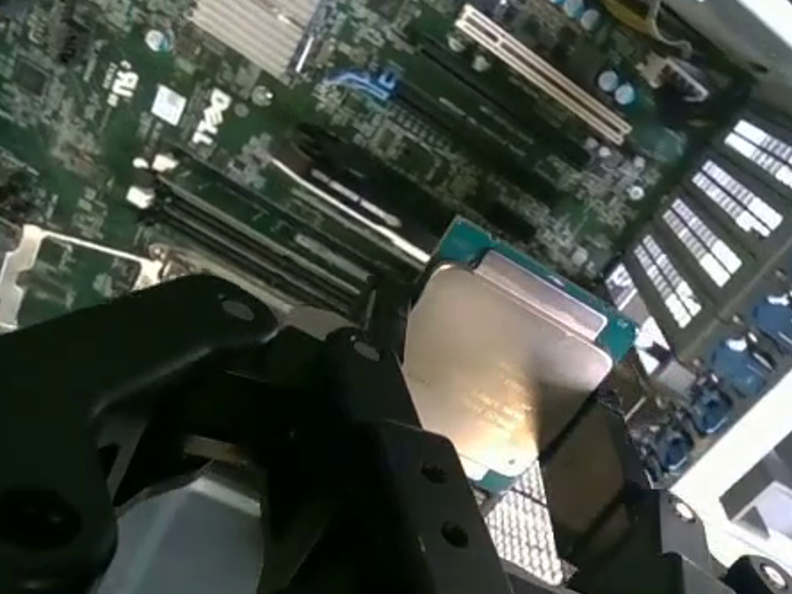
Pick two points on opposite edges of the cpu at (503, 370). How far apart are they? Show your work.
Physical span ≈ 4.2 cm
Edge pixels: (408, 312), (574, 413)
Apparent span = √((574 − 408)² + (413 − 312)²) = 194 px
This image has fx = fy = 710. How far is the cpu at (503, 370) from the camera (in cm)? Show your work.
Distance = focal length × physical span ÷ apparent span = 710 × 4.2 ÷ 194 = 15.4 cm
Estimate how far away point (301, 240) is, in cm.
34.2
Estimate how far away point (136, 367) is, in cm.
8.5
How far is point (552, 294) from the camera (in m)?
0.137
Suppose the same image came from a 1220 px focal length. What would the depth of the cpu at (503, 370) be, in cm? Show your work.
Distance = focal length × physical span ÷ apparent span = 1220 × 4.2 ÷ 194 = 26.4 cm
